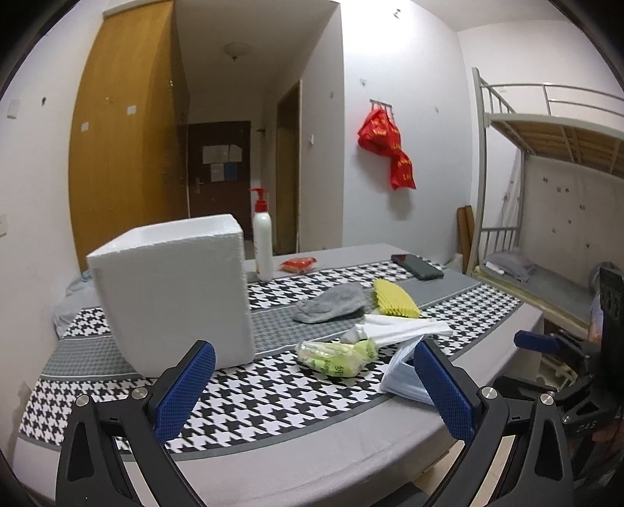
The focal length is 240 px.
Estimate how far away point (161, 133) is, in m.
1.402
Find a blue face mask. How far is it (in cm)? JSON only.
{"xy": [404, 374], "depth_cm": 21.2}
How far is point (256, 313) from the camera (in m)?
0.391
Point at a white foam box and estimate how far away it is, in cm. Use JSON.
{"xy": [172, 293], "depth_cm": 20.9}
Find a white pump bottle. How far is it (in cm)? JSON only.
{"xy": [262, 242], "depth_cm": 48.4}
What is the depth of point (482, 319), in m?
0.351
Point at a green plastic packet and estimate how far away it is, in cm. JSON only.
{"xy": [335, 357], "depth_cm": 24.9}
